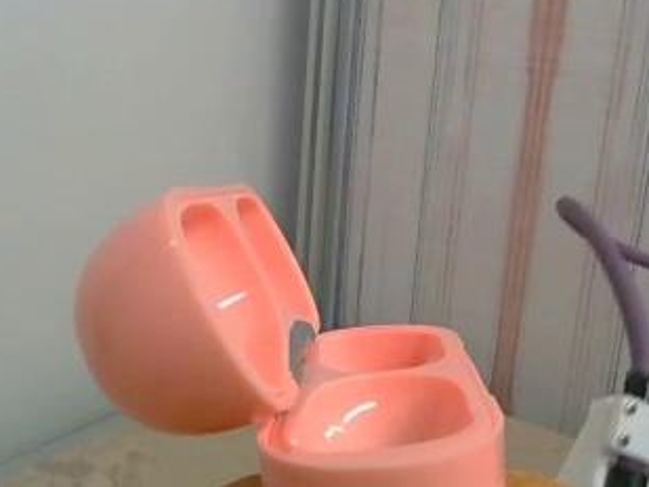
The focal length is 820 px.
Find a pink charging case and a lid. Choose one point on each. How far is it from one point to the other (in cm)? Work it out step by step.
Pink charging case: at (379, 418), depth ≈ 7.2 cm
Lid: at (196, 320), depth ≈ 6.3 cm
Offset across the image ≈ 1.7 cm
Depth offset = 7.2 − 6.3 = 0.9 cm
Total distance = √(offset across the image² + depth offset²) = √(1.7² + 0.9²) = 1.9 cm
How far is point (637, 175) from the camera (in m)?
0.78
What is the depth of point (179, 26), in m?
0.83
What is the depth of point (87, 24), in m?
0.73
